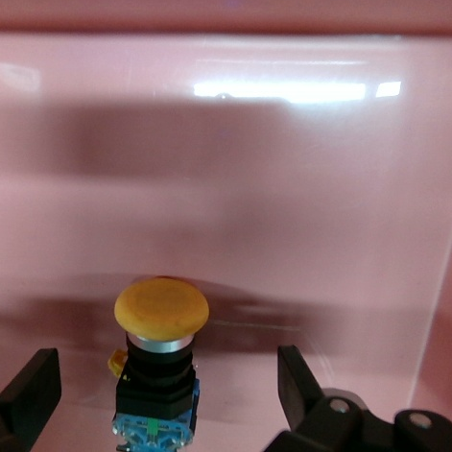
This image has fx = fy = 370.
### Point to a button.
(160,351)

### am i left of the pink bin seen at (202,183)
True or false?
true

